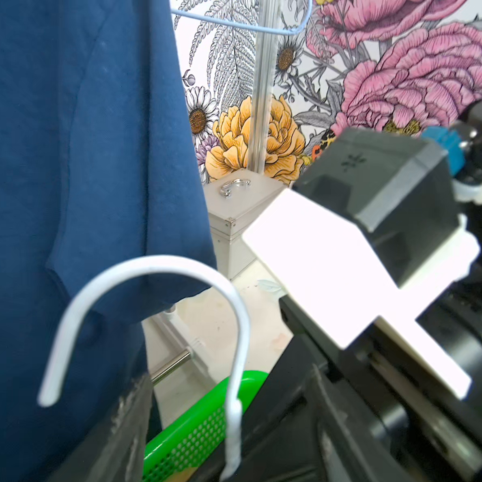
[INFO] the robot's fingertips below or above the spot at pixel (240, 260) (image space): Below
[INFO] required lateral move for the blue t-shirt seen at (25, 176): Left
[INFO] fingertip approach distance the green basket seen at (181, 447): 11.7 cm
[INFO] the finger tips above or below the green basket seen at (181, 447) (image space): Above
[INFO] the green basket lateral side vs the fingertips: Left
